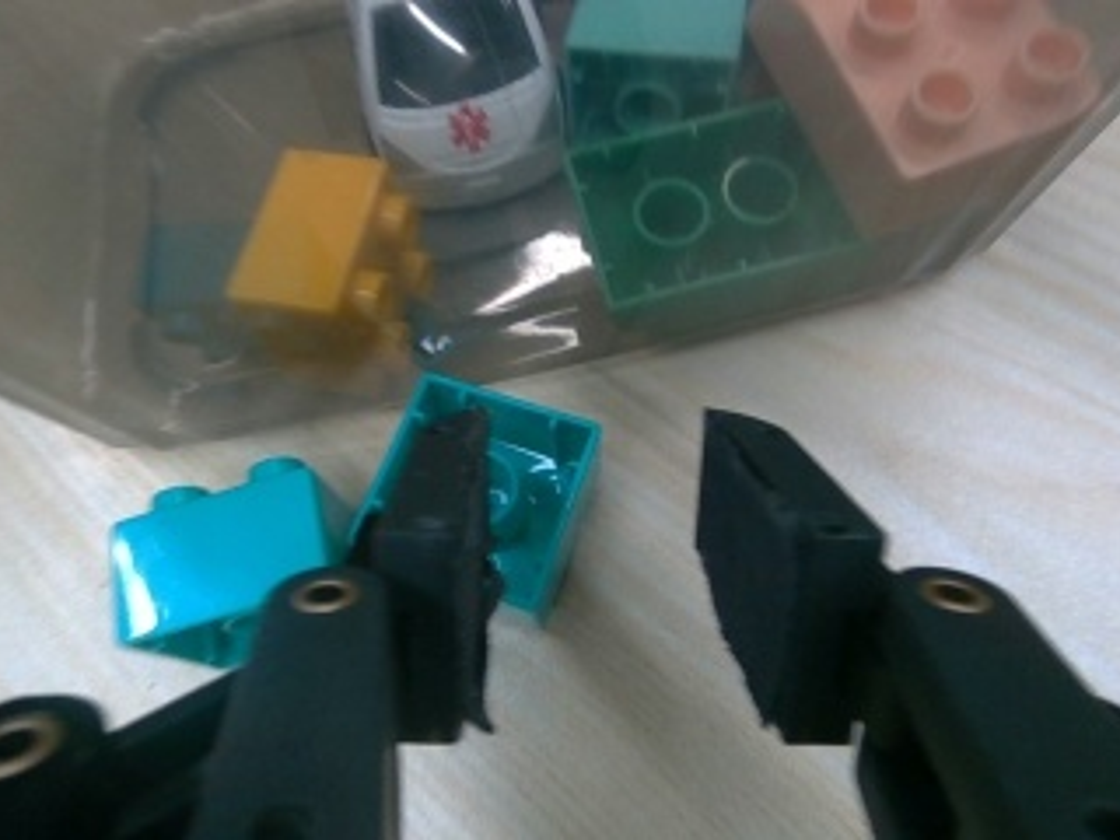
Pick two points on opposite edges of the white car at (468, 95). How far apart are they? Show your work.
True span ≈ 3.8 cm
Opposite edges: (366, 108), (553, 85)
Apparent span = sqrt((553 - 366)^2 + (108 - 85)^2) = 188 px
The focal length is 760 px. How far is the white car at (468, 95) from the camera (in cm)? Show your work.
Depth = focal length * true span / apparent span = 760 * 3.8 / 188 = 15.4 cm
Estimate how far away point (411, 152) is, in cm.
15.2
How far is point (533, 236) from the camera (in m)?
0.162
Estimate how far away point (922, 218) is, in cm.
12.5
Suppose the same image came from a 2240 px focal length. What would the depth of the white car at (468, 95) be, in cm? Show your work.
Depth = focal length * true span / apparent span = 2240 * 3.8 / 188 = 45.3 cm
